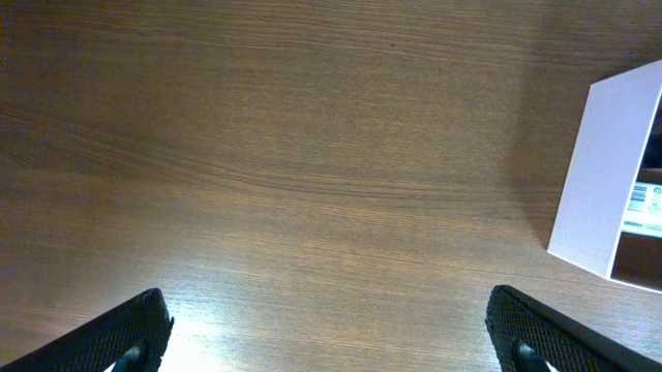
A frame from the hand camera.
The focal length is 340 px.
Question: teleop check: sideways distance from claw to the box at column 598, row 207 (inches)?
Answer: Just about 9.7 inches to the right.

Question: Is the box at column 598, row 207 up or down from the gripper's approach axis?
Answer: Move the gripper down.

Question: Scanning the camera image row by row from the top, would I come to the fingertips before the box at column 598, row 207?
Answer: No.

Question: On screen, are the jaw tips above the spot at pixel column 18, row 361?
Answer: Yes.

